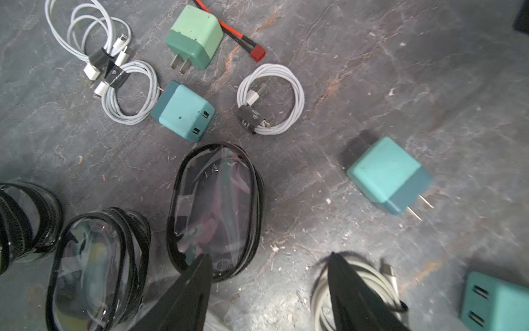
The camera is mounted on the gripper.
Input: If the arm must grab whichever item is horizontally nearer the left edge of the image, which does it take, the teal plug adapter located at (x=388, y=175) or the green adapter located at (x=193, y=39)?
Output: the green adapter
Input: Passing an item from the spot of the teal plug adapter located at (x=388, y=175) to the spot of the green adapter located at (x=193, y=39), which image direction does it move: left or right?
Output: left
